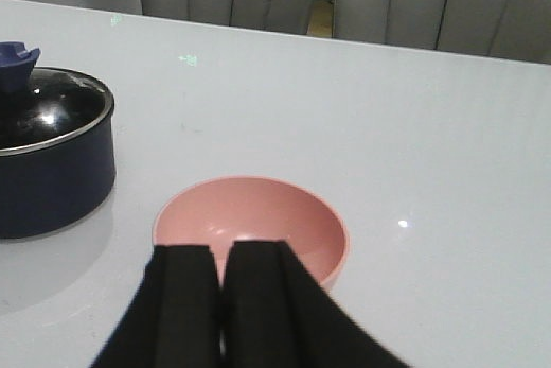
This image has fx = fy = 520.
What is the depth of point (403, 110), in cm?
66.2
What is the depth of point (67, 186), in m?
0.431
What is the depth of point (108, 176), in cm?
48.0
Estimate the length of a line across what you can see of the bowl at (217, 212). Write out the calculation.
True size ≈ 13.1 cm
Opposite edges: (157, 219), (348, 238)
Size in the image = √((348 - 157)² + (238 - 219)²) = 192 px
